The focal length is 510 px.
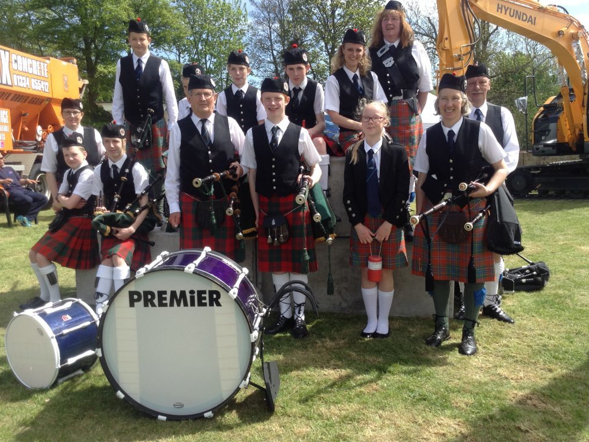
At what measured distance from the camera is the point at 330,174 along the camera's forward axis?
420 cm

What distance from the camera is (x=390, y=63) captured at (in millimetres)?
4071

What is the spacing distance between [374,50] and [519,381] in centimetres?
271

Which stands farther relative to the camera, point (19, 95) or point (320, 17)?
point (320, 17)

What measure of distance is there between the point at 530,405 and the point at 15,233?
25.0 feet

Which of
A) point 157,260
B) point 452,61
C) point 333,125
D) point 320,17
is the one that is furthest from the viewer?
point 320,17

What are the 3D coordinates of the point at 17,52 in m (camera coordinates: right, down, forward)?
(-5.67, -3.46, 10.43)

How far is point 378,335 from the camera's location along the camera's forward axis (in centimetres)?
368

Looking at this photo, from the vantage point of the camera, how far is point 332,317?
4.13 meters

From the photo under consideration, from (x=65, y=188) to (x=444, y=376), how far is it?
10.8 feet

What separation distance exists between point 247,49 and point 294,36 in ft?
11.6

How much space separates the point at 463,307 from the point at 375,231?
116cm

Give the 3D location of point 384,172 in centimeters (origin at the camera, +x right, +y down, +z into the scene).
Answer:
(61, -33, 343)

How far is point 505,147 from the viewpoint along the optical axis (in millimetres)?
3614

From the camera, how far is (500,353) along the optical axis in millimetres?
3339

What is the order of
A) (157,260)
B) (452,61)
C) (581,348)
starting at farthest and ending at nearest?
1. (452,61)
2. (581,348)
3. (157,260)

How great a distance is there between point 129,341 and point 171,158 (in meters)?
1.48

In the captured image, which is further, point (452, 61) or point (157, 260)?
point (452, 61)

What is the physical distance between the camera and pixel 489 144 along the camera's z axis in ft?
10.4

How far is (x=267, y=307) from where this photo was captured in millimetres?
2791

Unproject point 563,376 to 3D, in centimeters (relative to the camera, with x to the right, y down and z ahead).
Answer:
(158, 91, 297)

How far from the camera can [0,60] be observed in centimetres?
993

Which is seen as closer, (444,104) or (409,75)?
(444,104)
